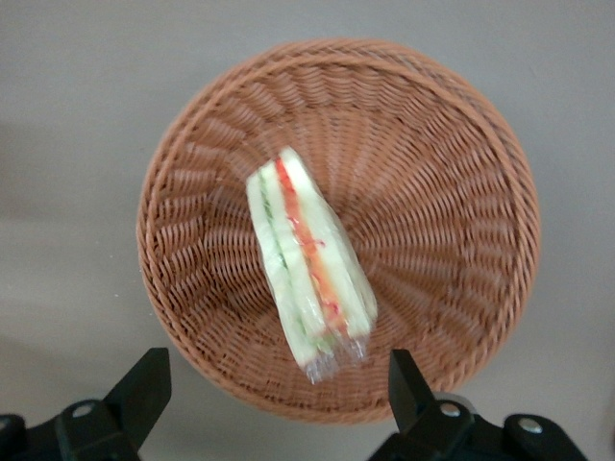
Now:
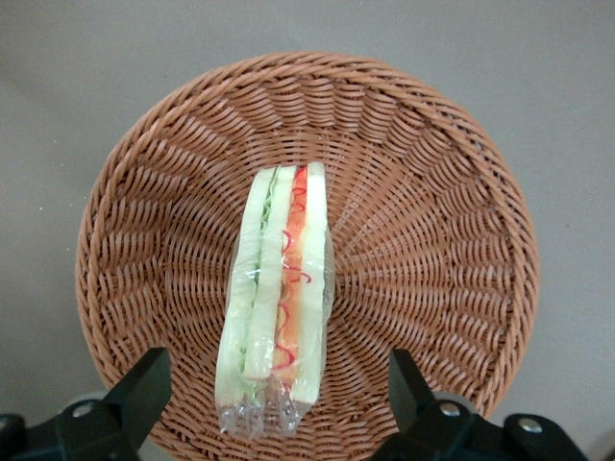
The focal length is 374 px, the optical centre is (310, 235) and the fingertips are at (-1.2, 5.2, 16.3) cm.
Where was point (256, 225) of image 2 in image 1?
[264, 224]
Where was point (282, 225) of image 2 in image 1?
[283, 213]
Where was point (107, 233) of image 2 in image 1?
[160, 258]
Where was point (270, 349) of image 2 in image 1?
[316, 310]
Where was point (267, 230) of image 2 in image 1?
[275, 224]
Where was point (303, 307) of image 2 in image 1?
[327, 267]
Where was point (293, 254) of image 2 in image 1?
[302, 231]
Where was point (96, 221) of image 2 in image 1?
[148, 255]
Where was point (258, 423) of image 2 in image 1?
[333, 365]
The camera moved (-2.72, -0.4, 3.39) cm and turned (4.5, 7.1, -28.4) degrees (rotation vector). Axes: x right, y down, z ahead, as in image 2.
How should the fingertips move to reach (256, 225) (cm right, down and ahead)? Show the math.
Match in image 1: (264, 224)
Lens distortion: small
Without the rotation = (264, 224) rotated by (-4.5, -7.1, 28.4) degrees = (222, 220)
Shift in x = 222 - 256 = -34 px
Pixels from centre = 222 - 310 = -88 px
Depth = (focal length * move right - pixels from centre * move ahead) / shift = (374 * (-2.72) - (-88) * 3.39) / (-34) = (-1017.28 - (-298.32)) / (-34) = -718.96 / (-34) = 21.1 cm
Right of the camera = (x - centre x) * depth / focal length = (256 - 310) * 21.1 / 374 = -3.0 cm
Down from the camera = (y - centre y) * depth / focal length = (225 - 235) * 21.1 / 374 = -0.6 cm
From the fingertips = (right, down, depth) - fingertips = (-3.0, -0.6, 21.1) - (-1.2, 5.2, 16.3) = (-1.8, -5.8, 4.8) cm
Would the fingertips close on that exact spot? no
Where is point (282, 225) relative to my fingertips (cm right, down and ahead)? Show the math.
Match in image 1: (283, 213)
Lens distortion: small
Without the rotation = (283, 213) rotated by (-4.5, -7.1, 28.4) degrees = (245, 219)
Shift in x = 245 - 282 = -37 px
Pixels from centre = 245 - 310 = -65 px
Depth = (focal length * move right - pixels from centre * move ahead) / shift = (374 * (-2.72) - (-65) * 3.39) / (-37) = (-1017.28 - (-220.35)) / (-37) = -796.93 / (-37) = 21.5 cm
Right of the camera = (x - centre x) * depth / focal length = (282 - 310) * 21.5 / 374 = -1.6 cm
Down from the camera = (y - centre y) * depth / focal length = (225 - 235) * 21.5 / 374 = -0.6 cm
From the fingertips = (right, down, depth) - fingertips = (-1.6, -0.6, 21.5) - (-1.2, 5.2, 16.3) = (-0.4, -5.8, 5.2) cm
Would the fingertips close on that exact spot? no
